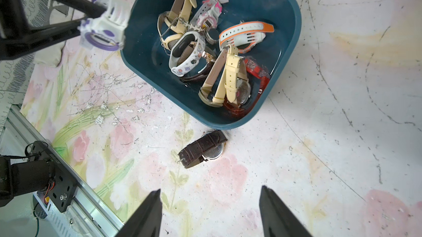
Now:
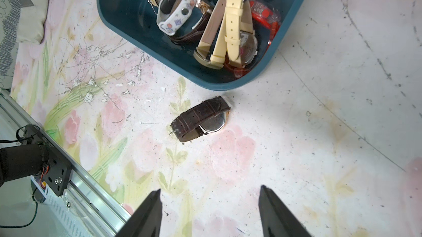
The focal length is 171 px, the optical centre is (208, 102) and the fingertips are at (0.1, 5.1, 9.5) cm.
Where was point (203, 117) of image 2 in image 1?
[205, 148]
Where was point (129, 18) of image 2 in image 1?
[143, 58]
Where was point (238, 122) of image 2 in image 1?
[234, 151]
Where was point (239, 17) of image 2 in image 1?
[236, 73]
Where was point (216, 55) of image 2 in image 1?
[217, 97]
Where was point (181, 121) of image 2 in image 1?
[187, 151]
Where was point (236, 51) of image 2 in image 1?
[234, 96]
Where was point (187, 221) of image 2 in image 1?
out of view
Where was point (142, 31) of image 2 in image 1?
[154, 68]
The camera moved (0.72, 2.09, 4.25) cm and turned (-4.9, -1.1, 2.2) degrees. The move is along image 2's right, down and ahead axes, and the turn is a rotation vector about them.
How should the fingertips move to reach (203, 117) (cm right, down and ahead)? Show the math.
Match in image 1: (205, 148)
Lens distortion: small, but non-square pixels can throw off triangulation
Depth ≈ 17.2 cm
Right of the camera = (x - centre x) * depth / focal length = (203 - 208) * 17.2 / 171 = -0.5 cm
Down from the camera = (y - centre y) * depth / focal length = (117 - 102) * 17.2 / 171 = 1.5 cm
Offset = (right, down, depth) - fingertips = (-0.5, 1.5, 17.2) - (0.1, 5.1, 9.5) = (-0.6, -3.6, 7.7) cm
Between the fingers? no
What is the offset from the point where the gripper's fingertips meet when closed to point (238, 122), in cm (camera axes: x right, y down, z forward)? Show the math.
Match in image 1: (234, 151)
Lens distortion: small, but non-square pixels can throw off triangulation
Depth ≈ 20.9 cm
Right of the camera ≈ 3.7 cm
Down from the camera ≈ 2.2 cm
Offset = (right, down, depth) - fingertips = (3.7, 2.2, 20.9) - (0.1, 5.1, 9.5) = (3.6, -2.9, 11.4) cm
Between the fingers? no
